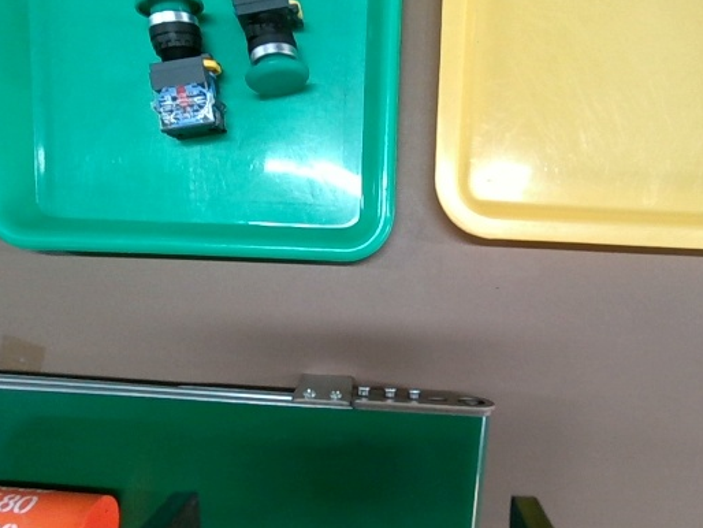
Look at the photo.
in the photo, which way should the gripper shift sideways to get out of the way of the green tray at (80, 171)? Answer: right
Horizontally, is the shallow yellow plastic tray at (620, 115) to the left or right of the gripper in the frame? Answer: right
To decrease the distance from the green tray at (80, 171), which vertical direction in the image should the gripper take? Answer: up
